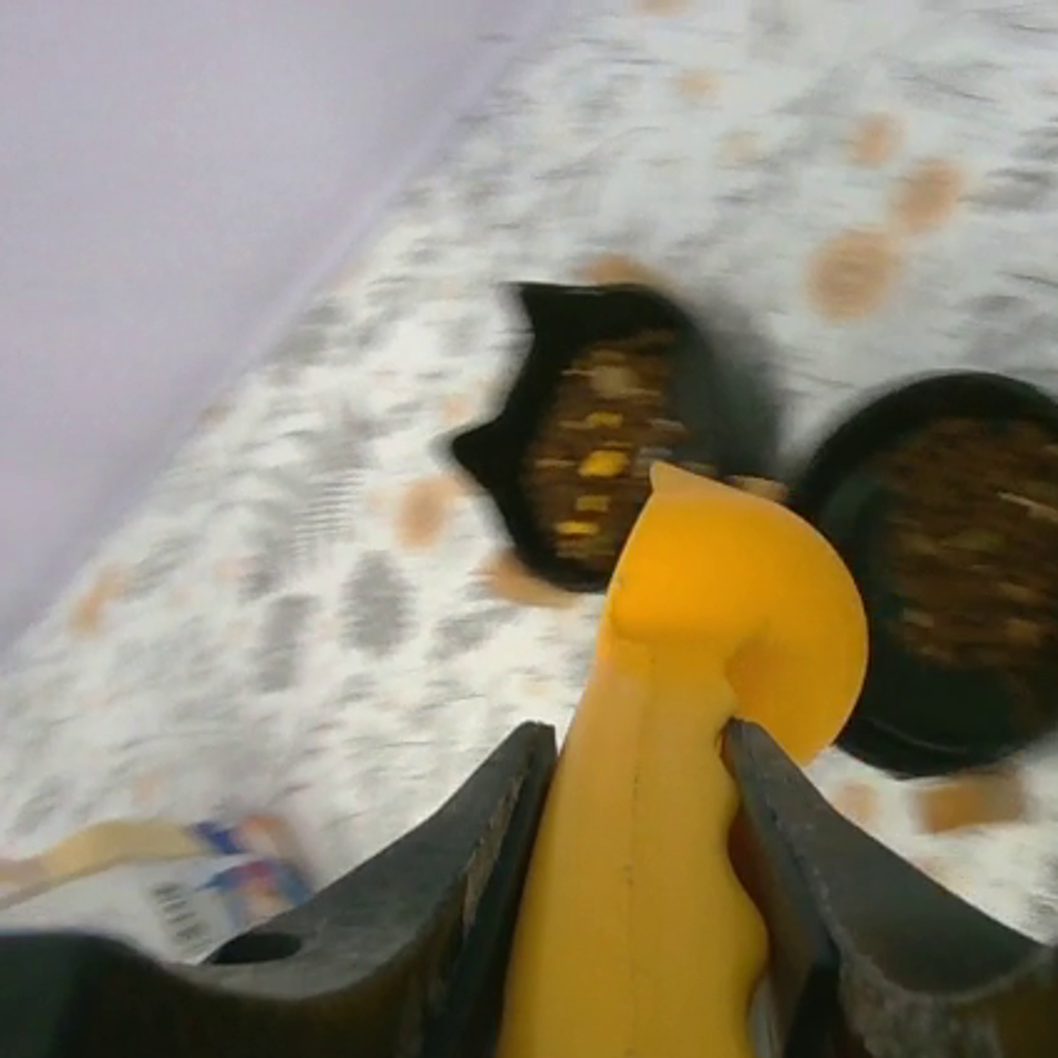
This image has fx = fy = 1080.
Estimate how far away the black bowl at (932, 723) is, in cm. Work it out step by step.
Actual size ≈ 12.1 cm
Edges: (942, 375), (1019, 748)
Size in pixels = √((1019 - 942)² + (748 - 375)²) = 381 px
Depth = focal length × actual size / size in pixels = 1080 × 12.1 / 381 = 34.3 cm
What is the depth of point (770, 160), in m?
0.46
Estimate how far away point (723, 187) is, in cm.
47.3
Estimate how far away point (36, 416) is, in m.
0.70
